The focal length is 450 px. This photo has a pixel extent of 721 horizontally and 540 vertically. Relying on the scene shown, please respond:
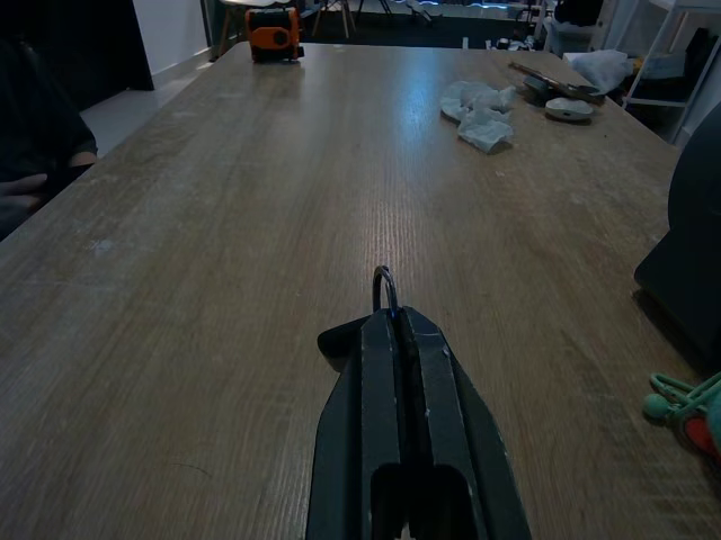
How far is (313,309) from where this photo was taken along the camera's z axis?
11.89 inches

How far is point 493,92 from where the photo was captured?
1.976ft

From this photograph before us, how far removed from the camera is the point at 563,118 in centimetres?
59.7

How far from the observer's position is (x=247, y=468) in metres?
0.211

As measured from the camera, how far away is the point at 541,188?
441mm

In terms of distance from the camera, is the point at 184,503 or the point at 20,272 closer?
the point at 184,503

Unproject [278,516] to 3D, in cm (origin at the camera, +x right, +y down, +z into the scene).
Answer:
(-3.6, 10.7, 19.3)

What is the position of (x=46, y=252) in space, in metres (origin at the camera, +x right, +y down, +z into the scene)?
(-0.248, -0.014, 0.350)

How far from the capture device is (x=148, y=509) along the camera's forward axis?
195mm

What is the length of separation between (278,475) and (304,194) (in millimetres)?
281

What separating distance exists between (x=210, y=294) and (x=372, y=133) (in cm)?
32.9

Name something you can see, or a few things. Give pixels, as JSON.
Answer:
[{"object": "key ring", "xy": [390, 288]}]

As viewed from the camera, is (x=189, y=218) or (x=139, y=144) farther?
(x=139, y=144)

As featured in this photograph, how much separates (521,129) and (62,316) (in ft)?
1.729

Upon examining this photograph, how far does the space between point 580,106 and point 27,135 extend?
3.172ft

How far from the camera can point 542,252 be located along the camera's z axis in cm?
35.7

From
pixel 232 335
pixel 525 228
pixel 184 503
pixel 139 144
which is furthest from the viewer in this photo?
pixel 139 144

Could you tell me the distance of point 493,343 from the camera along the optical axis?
280mm
